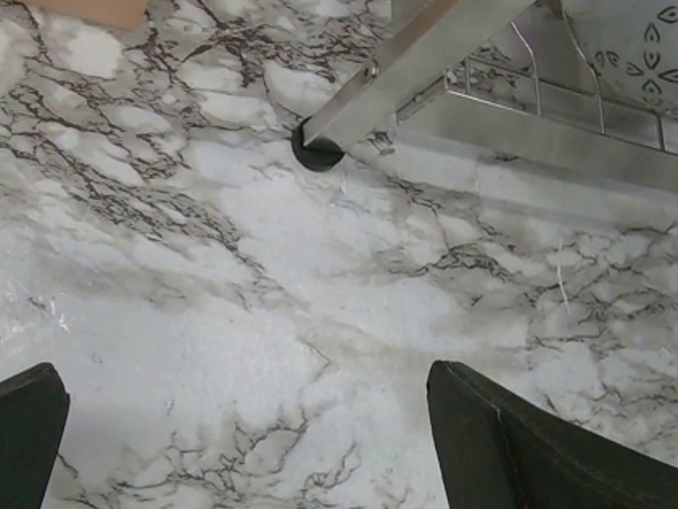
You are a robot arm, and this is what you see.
- camera-to-spot at pixel (x=82, y=351) distance: 21.5 cm
- est. distance the spot at pixel (x=578, y=303) to the spot at pixel (x=132, y=50): 24.5 cm
- the spot at pixel (x=498, y=432) depth: 10.7 cm
- the spot at pixel (x=578, y=303) depth: 33.4 cm
- farther object (the spot at pixel (x=421, y=498) | the spot at pixel (x=129, y=250)): The spot at pixel (x=421, y=498)
